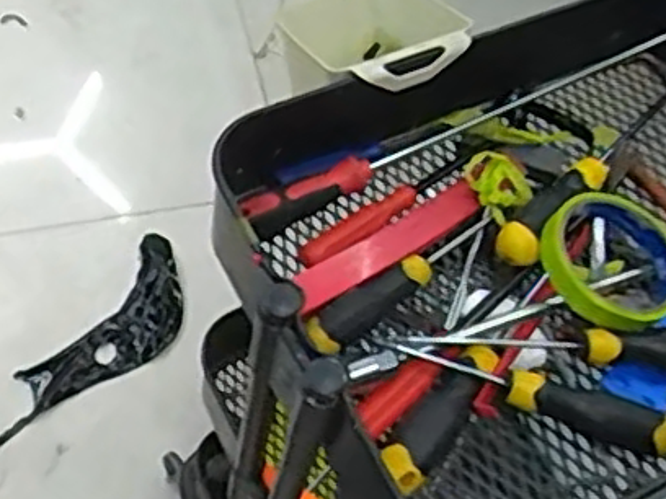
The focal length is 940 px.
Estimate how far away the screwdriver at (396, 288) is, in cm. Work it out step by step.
Edge pixels: (308, 343), (492, 220)
Physical size across the line of sight ≈ 14.4 cm
Size in pixels = √((492 - 308)² + (343 - 220)²) = 221 px
Distance = focal length × physical size / size in pixels = 940 × 14.4 / 221 = 61.2 cm
